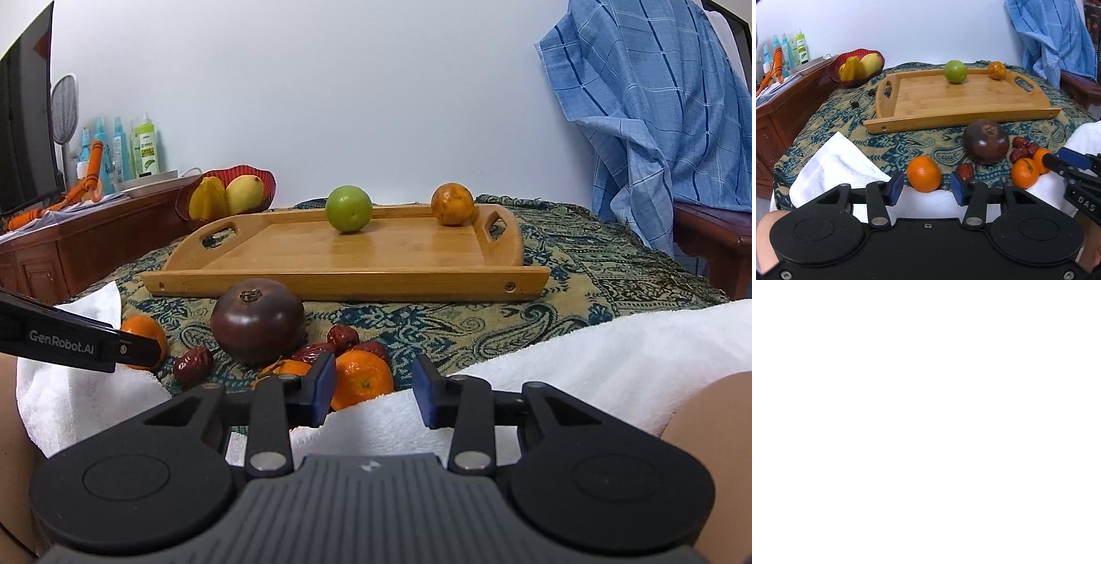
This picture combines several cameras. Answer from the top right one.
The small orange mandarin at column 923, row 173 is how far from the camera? Roughly 15.7 centimetres.
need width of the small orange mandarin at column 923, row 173 Roughly 3.4 centimetres.
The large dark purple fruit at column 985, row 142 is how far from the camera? Roughly 18.9 centimetres.
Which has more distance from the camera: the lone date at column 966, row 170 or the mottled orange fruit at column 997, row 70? The mottled orange fruit.
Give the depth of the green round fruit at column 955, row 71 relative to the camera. Roughly 35.9 centimetres.
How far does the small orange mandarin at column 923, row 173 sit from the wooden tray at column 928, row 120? Roughly 10.9 centimetres.
